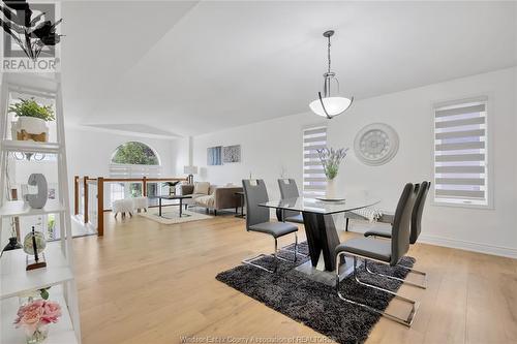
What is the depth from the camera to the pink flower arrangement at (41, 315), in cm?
110.3
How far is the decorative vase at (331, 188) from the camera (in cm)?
291.6
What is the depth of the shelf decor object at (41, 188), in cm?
126.9
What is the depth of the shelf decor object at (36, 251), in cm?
130.6
